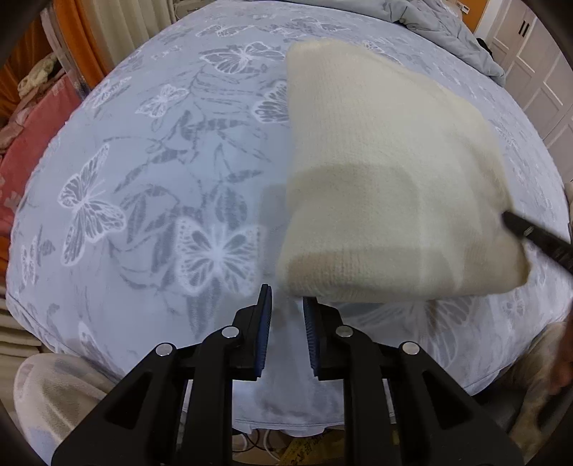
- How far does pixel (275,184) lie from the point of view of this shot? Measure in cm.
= 17.0
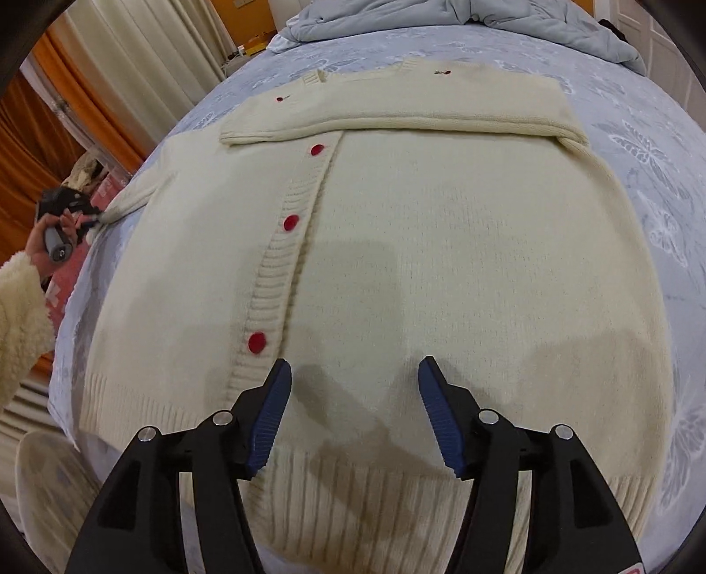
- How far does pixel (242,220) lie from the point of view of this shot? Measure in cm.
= 19.3
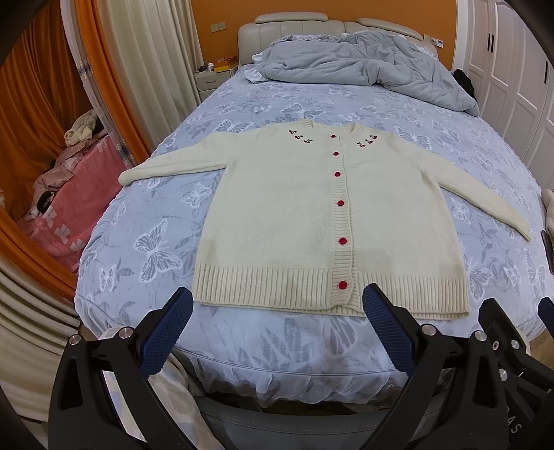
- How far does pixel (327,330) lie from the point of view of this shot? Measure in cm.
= 26.3
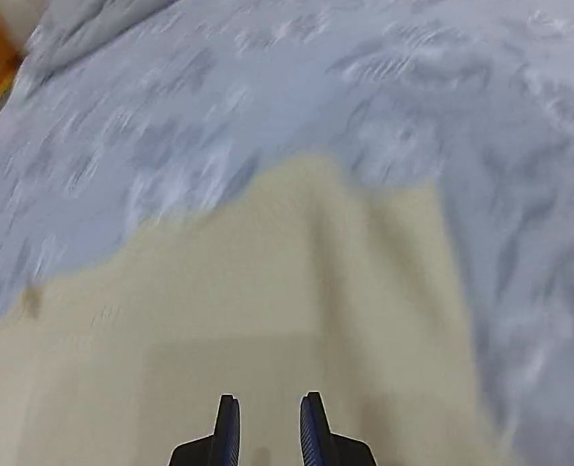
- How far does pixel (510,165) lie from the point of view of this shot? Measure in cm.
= 25.3
